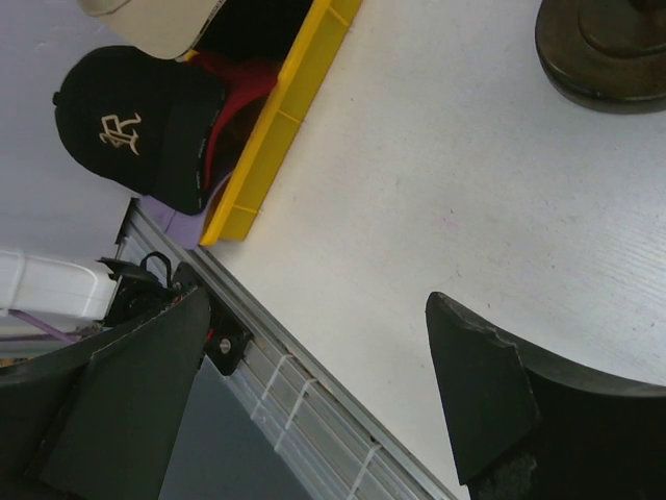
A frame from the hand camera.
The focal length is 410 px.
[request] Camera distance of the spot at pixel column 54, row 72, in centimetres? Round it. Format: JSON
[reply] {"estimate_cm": 60}
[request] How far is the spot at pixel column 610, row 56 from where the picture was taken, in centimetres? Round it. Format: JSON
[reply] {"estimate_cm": 29}
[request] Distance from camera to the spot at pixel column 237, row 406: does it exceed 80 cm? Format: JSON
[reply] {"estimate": false}
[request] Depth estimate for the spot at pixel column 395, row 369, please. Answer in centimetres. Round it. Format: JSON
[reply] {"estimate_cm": 38}
